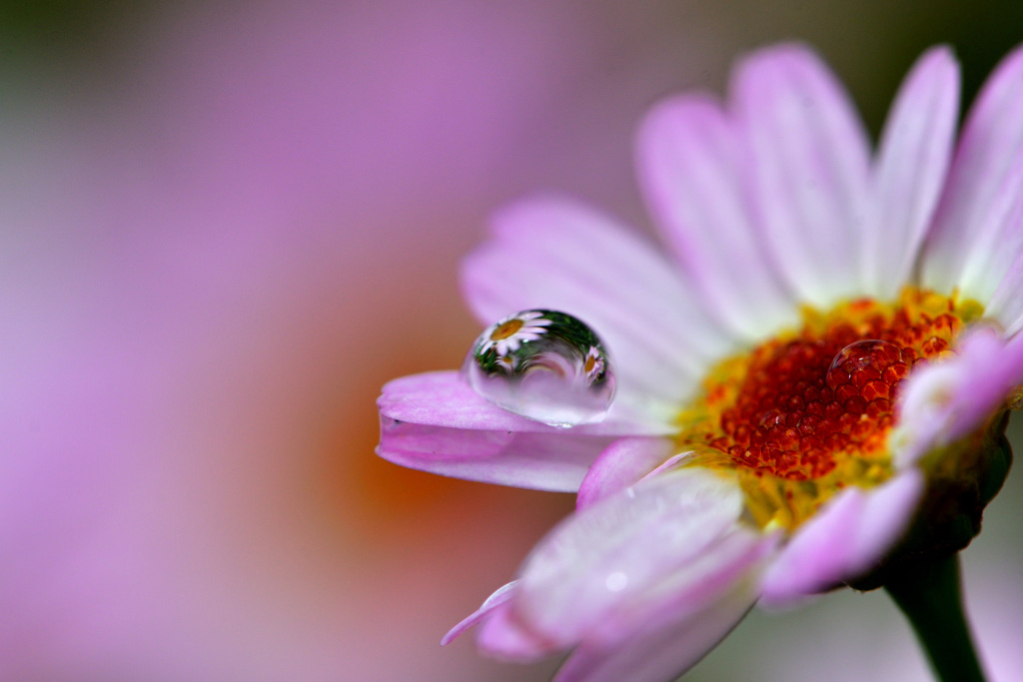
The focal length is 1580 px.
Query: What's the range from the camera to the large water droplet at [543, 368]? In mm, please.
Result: 54 millimetres
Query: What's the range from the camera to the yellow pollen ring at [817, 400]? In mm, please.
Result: 59 millimetres
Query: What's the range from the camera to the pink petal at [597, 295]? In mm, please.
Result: 69 millimetres
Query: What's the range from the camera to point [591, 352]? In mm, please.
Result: 56 millimetres
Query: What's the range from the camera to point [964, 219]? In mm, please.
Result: 63 millimetres
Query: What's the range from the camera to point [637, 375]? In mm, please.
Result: 68 millimetres
